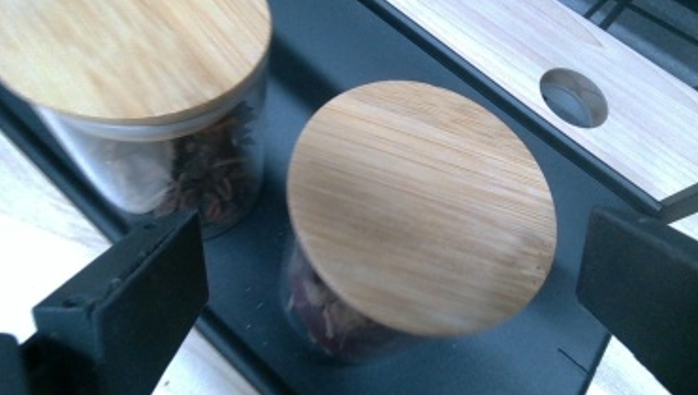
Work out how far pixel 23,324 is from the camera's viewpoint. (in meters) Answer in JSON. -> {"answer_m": 0.155}
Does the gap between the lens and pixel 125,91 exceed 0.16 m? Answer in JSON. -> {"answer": false}
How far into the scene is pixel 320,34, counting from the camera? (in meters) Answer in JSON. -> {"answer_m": 0.233}
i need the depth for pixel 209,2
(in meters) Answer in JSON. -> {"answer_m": 0.110}
